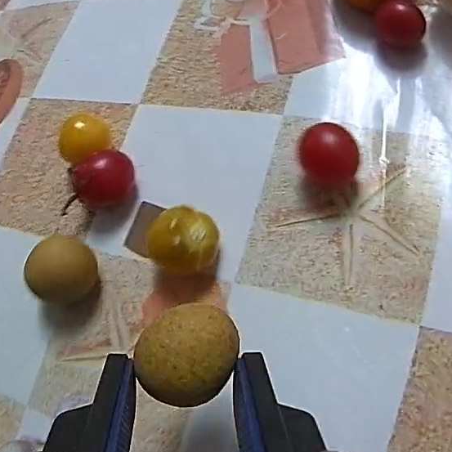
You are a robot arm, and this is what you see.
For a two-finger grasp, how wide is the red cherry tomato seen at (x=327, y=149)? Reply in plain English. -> That'd be about 0.8 in.
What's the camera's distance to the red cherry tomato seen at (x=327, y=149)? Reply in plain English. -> That's 6.1 in.
